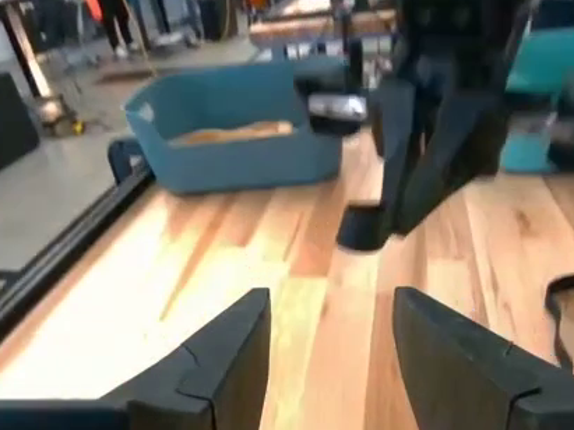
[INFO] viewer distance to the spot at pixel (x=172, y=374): 6 cm
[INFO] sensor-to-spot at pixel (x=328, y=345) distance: 34 cm
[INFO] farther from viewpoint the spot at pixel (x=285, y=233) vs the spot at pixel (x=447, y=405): the spot at pixel (x=285, y=233)
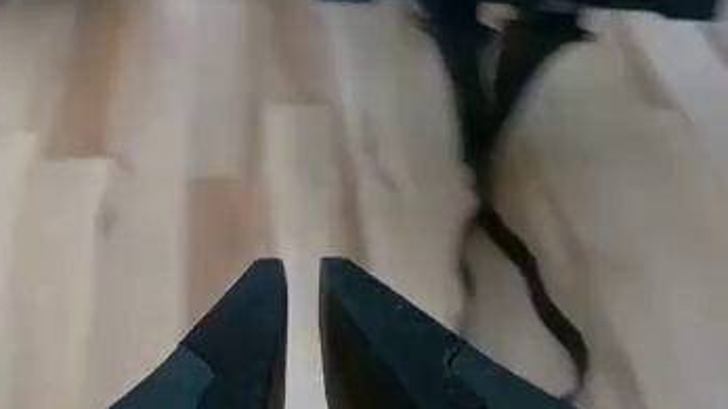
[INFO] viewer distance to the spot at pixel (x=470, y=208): 35 cm
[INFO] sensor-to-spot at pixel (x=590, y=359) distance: 30 cm
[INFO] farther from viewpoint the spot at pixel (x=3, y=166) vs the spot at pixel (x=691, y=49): the spot at pixel (x=691, y=49)
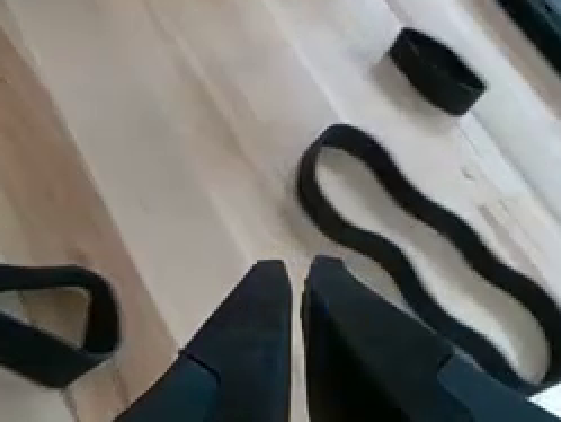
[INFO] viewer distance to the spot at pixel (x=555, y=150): 42 cm
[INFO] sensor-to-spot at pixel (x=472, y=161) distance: 39 cm
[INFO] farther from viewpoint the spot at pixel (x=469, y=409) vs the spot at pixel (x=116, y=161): the spot at pixel (x=116, y=161)
